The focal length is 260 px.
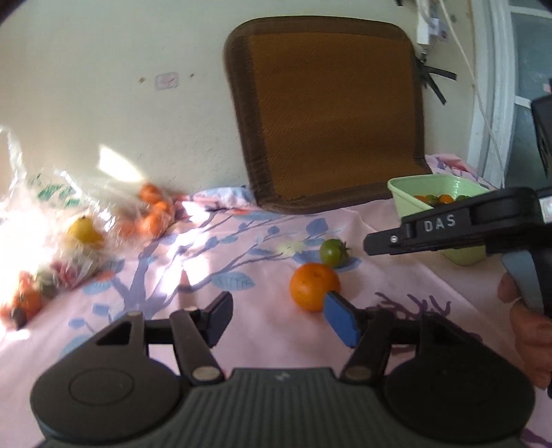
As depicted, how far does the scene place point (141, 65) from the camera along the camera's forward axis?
0.274 metres

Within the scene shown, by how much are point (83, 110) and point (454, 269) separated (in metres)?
0.544

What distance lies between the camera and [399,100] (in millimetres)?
411

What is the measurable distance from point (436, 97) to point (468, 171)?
0.204 meters

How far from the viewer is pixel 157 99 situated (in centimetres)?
31.1

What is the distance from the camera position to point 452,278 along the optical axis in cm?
21.9

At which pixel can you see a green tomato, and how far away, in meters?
(333,252), 0.233 meters

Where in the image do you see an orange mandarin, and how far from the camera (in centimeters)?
(312, 286), 19.2 centimeters

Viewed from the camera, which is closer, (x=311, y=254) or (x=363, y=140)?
(x=311, y=254)

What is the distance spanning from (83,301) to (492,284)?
0.436 m

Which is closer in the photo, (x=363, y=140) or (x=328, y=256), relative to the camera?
(x=328, y=256)

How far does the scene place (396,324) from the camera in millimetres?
90

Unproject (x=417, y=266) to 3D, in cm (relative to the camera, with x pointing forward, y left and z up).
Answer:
(24.0, -14.1, -3.0)

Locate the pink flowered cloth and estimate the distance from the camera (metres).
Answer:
(262, 241), 0.299 metres

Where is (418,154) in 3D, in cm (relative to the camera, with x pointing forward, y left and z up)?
(48.5, -29.7, 18.2)

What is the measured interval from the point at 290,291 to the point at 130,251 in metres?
0.217

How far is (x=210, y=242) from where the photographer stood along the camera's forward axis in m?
0.307

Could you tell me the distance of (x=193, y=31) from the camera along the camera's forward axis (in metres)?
0.273

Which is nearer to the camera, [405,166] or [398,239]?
[398,239]

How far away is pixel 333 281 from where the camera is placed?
0.196 metres
